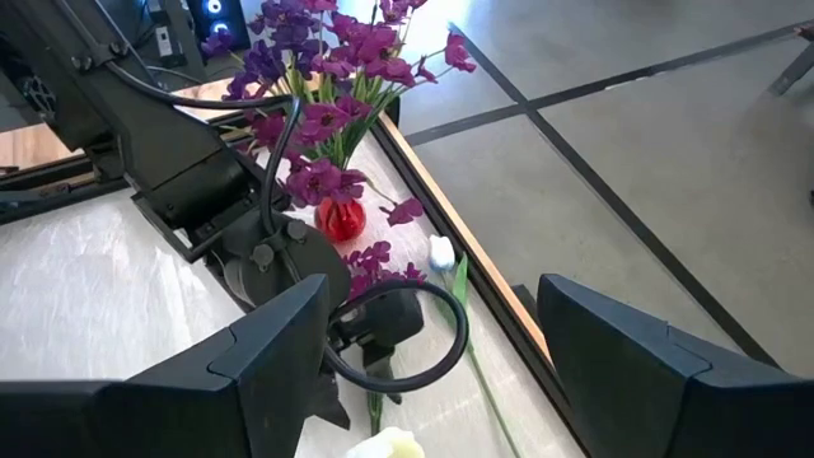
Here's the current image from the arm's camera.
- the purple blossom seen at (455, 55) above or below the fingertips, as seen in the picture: Above
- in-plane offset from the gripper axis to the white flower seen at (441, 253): Right by 36mm / down by 162mm
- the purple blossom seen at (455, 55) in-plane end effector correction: Right by 39mm / up by 70mm
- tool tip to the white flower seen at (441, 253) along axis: 383mm
